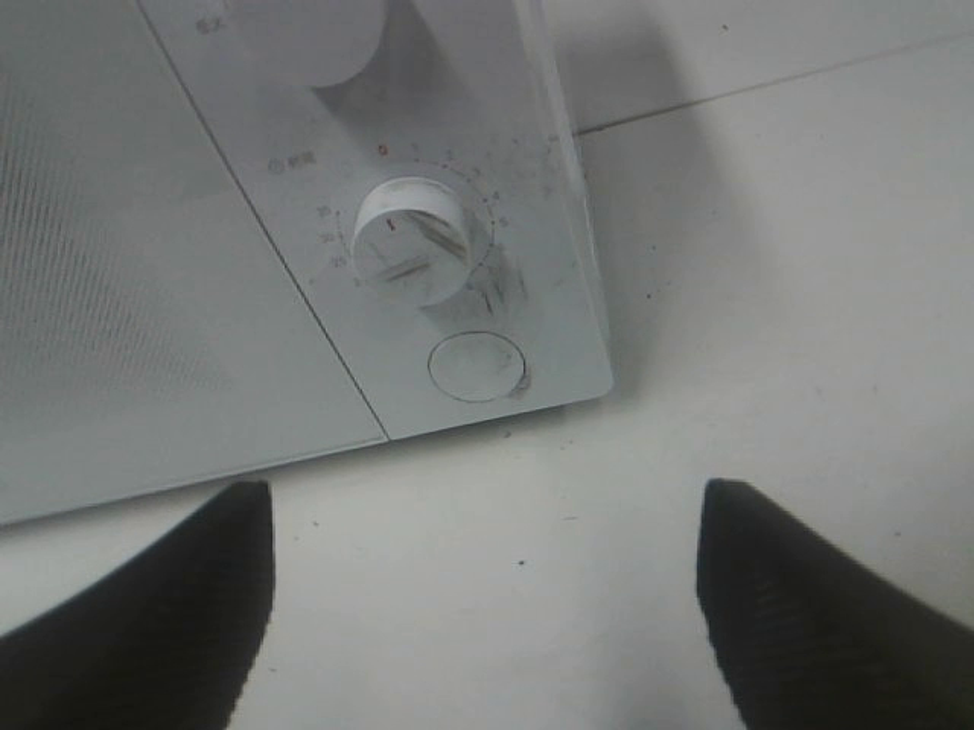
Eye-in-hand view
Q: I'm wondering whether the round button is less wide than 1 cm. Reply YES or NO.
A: NO.
